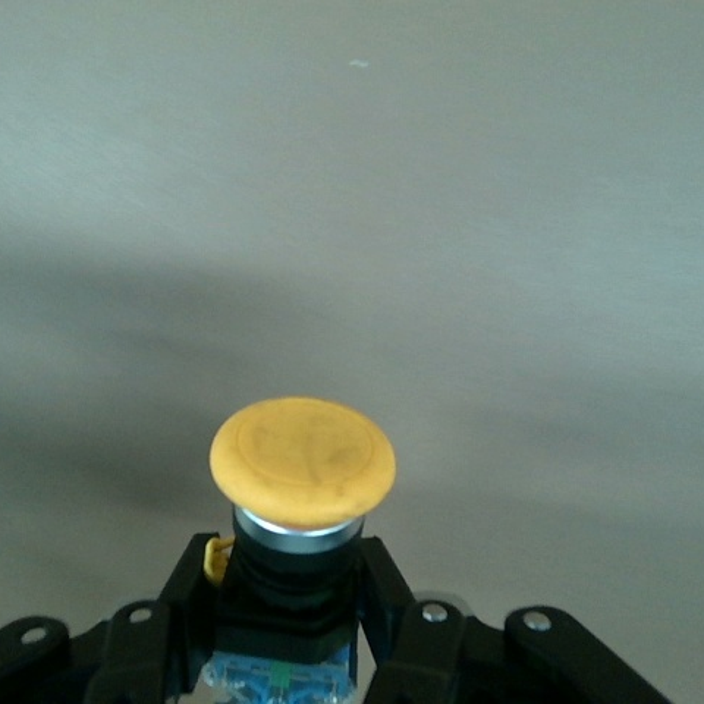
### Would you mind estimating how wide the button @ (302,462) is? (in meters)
It measures about 0.040 meters.

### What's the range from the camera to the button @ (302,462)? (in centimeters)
Roughly 12.1 centimeters from the viewpoint.

